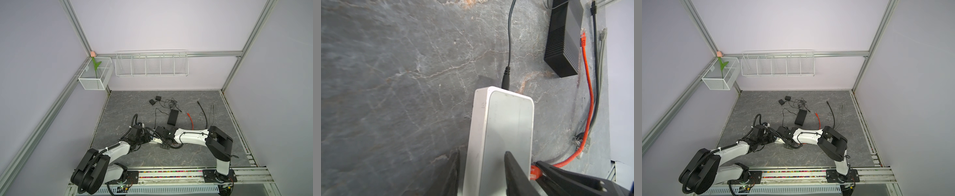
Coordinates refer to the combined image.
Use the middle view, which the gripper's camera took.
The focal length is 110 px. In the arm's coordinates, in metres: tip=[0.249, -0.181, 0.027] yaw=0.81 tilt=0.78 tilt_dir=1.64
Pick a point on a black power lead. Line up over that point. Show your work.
Black power lead: at (506, 76)
Going straight down, the gripper lands at: (478, 160)
Error right in the picture ≈ 0.036 m
Error up in the picture ≈ 0.073 m
Picture right, in the arm's axes = (cos(yaw), sin(yaw)) = (cos(0.81), sin(0.81)) = (0.689, 0.724)
Picture up, in the arm's axes = (-sin(yaw), cos(yaw)) = (-0.724, 0.689)
Move = error right · picture right + error up · picture up = 0.036 · (0.689, 0.724) + 0.073 · (-0.724, 0.689) = (-0.028, 0.076) m
Target = tip + move = (0.249, -0.181) + (-0.028, 0.076) = (0.221, -0.105) m
Length of the move = √((-0.028)² + 0.076²) = 0.081 m
Lined up to begin with (within 0.02 m)? 0.081 ≥ 0.02, so no
